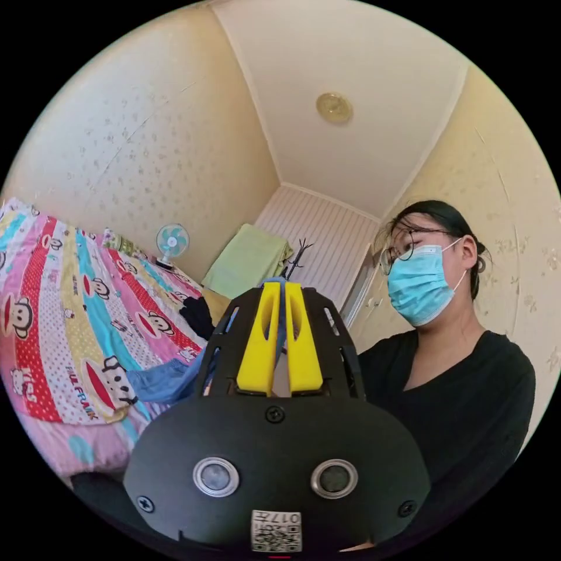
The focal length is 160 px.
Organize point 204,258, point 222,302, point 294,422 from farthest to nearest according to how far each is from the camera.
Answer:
point 204,258 > point 222,302 > point 294,422

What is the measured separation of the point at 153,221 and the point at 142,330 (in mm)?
1471

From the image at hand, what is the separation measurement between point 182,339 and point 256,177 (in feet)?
8.775

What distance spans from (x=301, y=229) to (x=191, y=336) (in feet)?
8.197

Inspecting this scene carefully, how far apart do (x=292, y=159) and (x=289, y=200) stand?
787 mm

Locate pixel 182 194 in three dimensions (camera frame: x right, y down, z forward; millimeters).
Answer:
(-1190, -1076, 1545)

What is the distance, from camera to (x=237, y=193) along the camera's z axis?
2263mm

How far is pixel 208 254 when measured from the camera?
7.964 ft

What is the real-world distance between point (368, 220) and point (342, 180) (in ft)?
2.804

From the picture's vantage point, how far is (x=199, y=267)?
2384mm

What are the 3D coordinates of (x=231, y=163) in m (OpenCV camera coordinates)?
(-0.716, -1.698, 1.849)

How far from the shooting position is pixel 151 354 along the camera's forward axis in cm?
49.8

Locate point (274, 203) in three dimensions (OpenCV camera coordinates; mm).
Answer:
(-175, -1622, 2968)

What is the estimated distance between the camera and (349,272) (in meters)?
2.525

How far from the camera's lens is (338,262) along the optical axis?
2.584m

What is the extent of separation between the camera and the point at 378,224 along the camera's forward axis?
2.562m

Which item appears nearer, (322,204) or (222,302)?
(222,302)

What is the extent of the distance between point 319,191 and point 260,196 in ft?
3.610

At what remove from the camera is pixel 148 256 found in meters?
1.427

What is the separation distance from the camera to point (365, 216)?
2.622m

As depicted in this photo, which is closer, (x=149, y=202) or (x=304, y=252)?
(x=149, y=202)

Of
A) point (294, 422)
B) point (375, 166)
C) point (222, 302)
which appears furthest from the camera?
point (375, 166)

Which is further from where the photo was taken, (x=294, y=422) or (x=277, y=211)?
(x=277, y=211)
